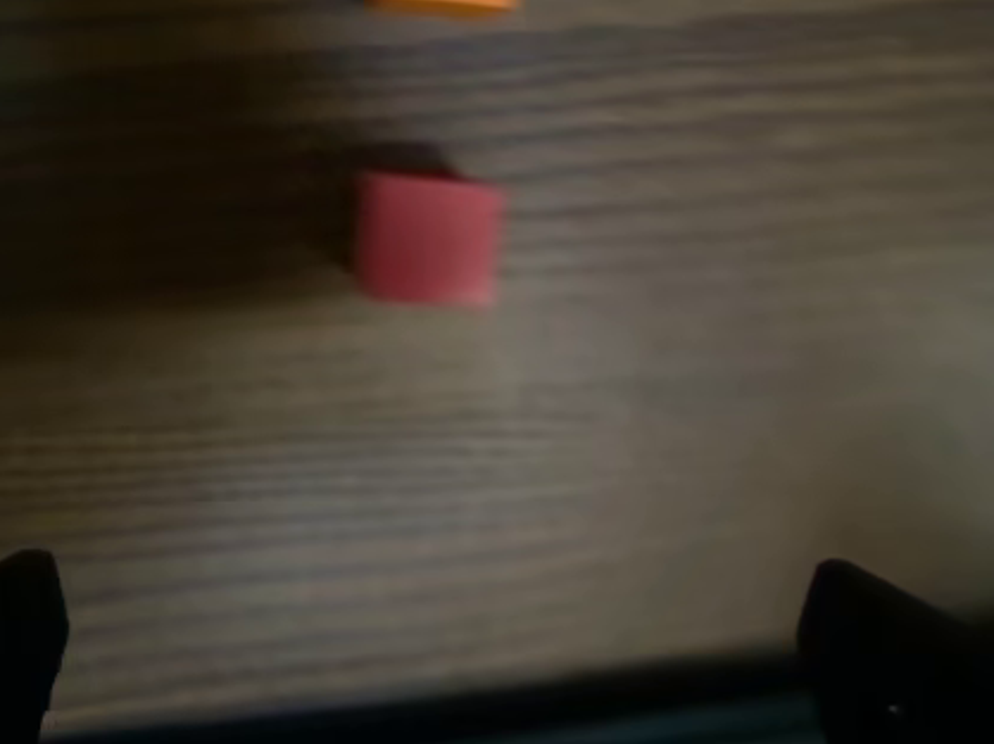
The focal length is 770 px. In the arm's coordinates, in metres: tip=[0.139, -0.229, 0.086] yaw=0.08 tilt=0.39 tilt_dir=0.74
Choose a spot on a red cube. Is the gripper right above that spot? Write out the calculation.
Red cube: at (429, 238)
Spot straight below the gripper: (324, 380)
Error right in the picture ≈ 0.019 m
Error up in the picture ≈ 0.037 m
Picture right, in the arm's axes = (cos(yaw), sin(yaw)) = (cos(0.08), sin(0.08)) = (0.997, 0.080)
Picture up, in the arm's axes = (-sin(yaw), cos(yaw)) = (-0.080, 0.997)
Move = error right × picture right + error up × picture up = 0.019 × (0.997, 0.080) + 0.037 × (-0.080, 0.997) = (0.016, 0.038) m
Target = tip + move = (0.139, -0.229) + (0.016, 0.038) = (0.155, -0.191) m
Length of the move = √(0.016² + 0.038²) = 0.041 m
Lined up (within 0.02 m)? 0.041 ≥ 0.02, so no
